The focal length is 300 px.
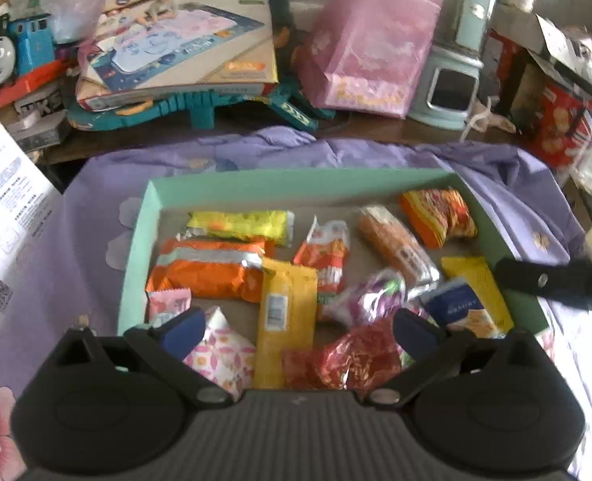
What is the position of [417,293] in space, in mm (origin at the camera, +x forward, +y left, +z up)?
(261, -115, -51)

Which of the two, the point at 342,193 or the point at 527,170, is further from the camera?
the point at 527,170

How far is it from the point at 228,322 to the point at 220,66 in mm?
355

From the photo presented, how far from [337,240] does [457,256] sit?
0.499ft

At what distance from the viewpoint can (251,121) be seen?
45.3cm

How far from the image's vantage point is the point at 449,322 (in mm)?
237

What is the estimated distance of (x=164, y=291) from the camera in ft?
0.80

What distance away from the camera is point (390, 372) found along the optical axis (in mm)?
191

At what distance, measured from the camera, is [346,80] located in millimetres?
425

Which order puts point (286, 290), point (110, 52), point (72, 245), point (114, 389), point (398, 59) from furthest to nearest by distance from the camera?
point (398, 59)
point (110, 52)
point (72, 245)
point (286, 290)
point (114, 389)

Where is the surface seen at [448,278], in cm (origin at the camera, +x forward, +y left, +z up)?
(28.7, -16.5, -4.1)

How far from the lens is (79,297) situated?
23.8 centimetres

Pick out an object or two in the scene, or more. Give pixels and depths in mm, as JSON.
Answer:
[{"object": "green tray", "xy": [136, 258], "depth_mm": 230}]

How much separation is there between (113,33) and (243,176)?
0.36 meters

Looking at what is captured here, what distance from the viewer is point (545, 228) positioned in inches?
14.63

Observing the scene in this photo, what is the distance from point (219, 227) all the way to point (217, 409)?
0.24 meters

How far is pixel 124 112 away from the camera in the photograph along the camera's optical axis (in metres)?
0.37

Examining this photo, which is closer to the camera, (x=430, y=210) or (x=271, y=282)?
(x=271, y=282)
